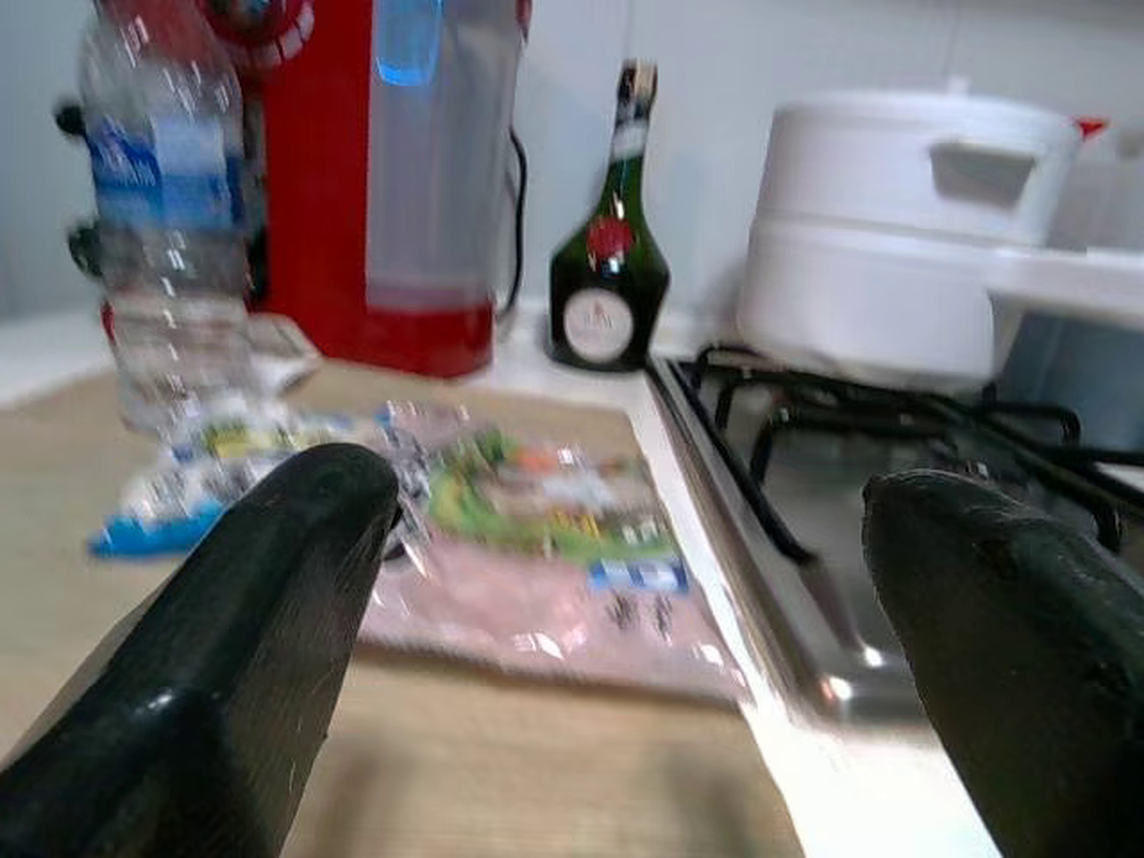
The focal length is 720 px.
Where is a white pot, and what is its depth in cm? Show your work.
Pixel: (935, 161)
Endpoints: (769, 143), (1063, 177)
Size in the image = sqrt((1063 - 769)^2 + (177 - 143)^2) = 296 px
True size ≈ 17.2 cm
Depth = focal length * true size / size in the image = 720 * 17.2 / 296 = 41.8 cm
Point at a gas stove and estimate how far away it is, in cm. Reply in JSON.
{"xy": [805, 571], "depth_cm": 25.6}
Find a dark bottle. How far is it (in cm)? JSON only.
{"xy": [610, 272], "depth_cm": 54.7}
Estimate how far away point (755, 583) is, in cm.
26.1
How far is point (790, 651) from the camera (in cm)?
21.9
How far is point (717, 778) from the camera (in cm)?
16.8
